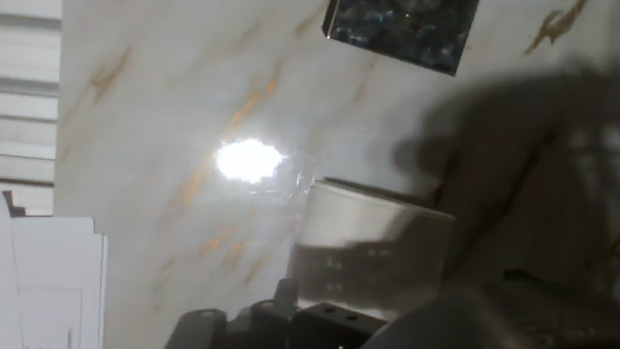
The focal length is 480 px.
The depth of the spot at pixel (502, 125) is 14 in.
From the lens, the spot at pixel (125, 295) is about 14 in away.
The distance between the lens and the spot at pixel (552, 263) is 14 in.
